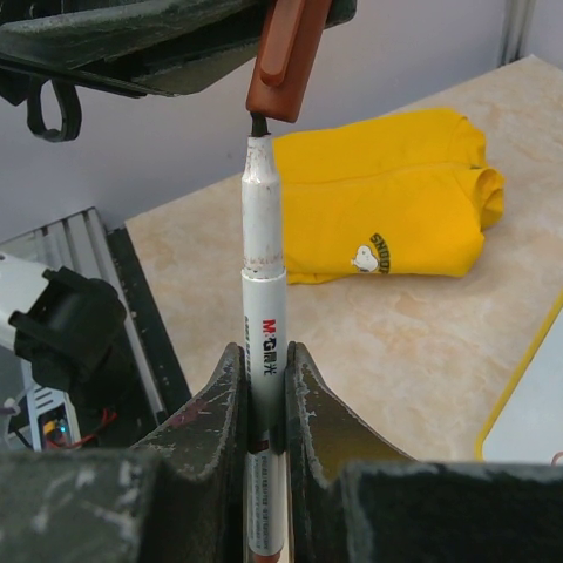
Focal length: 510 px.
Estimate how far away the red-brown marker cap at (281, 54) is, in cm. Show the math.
Real span ≈ 1.1 cm
Endpoints: (258, 48), (312, 62)
Apparent span = √((312 − 258)² + (62 − 48)²) = 56 px
Depth = focal length × real span ÷ apparent span = 510 × 1.1 ÷ 56 = 10.0 cm
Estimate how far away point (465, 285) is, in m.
0.544
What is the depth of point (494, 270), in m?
0.552
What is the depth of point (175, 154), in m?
0.725
